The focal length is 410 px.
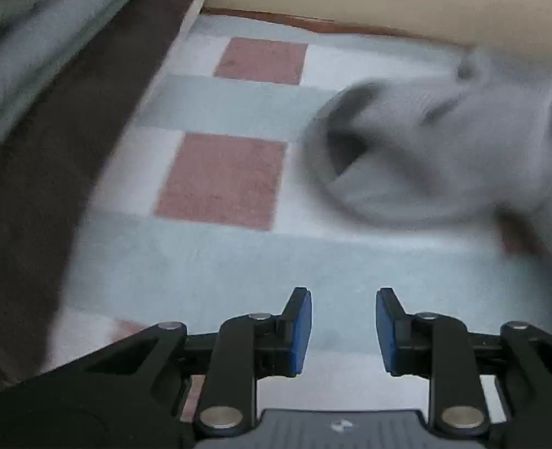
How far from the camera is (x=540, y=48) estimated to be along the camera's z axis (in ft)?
1.083

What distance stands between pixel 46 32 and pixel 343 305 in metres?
0.184

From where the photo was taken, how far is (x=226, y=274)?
0.204 metres

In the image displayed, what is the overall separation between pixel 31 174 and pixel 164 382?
102mm

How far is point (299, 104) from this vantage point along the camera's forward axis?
0.293 m

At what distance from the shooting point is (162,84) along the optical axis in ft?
0.941

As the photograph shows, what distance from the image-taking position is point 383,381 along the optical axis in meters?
0.180

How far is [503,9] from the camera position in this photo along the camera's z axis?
310mm

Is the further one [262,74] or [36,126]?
[262,74]

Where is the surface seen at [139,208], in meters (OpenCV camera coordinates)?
(-0.076, -0.008, 0.219)

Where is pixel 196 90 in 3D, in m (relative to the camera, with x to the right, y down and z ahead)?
(-0.060, -0.096, 0.289)

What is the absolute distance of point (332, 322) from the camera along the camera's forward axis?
7.72 inches

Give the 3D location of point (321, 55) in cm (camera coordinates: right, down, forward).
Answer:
(3.7, -14.7, 34.1)

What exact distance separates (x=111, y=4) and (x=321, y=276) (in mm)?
180

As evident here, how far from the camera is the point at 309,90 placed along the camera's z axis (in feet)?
1.006

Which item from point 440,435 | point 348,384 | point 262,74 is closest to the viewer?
point 440,435

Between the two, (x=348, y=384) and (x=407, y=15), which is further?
(x=407, y=15)

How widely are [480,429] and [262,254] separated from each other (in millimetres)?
165

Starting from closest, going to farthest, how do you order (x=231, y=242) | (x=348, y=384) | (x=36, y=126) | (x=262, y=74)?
1. (x=36, y=126)
2. (x=348, y=384)
3. (x=231, y=242)
4. (x=262, y=74)

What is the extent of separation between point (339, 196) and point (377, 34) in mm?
216

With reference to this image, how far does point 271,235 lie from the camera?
0.222m

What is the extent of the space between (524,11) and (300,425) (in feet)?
1.343
